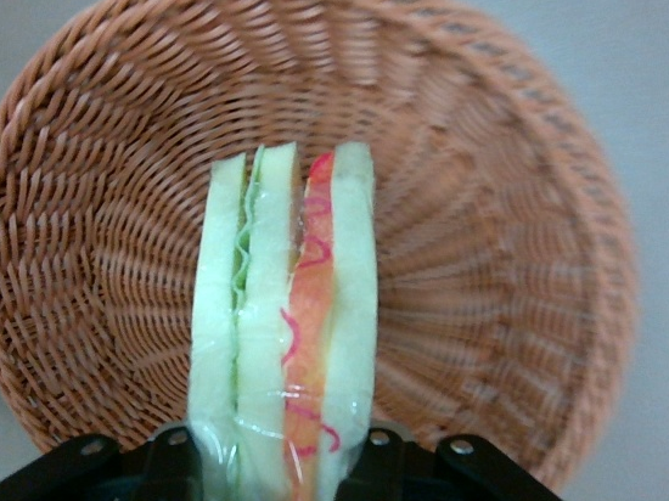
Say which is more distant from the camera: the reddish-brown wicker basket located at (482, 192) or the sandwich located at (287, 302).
The reddish-brown wicker basket
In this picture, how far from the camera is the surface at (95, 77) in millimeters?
191 millimetres
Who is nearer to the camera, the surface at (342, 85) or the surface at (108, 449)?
The surface at (108, 449)
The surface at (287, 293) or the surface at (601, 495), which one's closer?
The surface at (287, 293)
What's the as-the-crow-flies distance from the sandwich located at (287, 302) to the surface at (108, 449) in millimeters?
55 millimetres
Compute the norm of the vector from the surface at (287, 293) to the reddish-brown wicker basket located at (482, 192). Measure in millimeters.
132 millimetres
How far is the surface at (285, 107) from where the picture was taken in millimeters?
217 millimetres
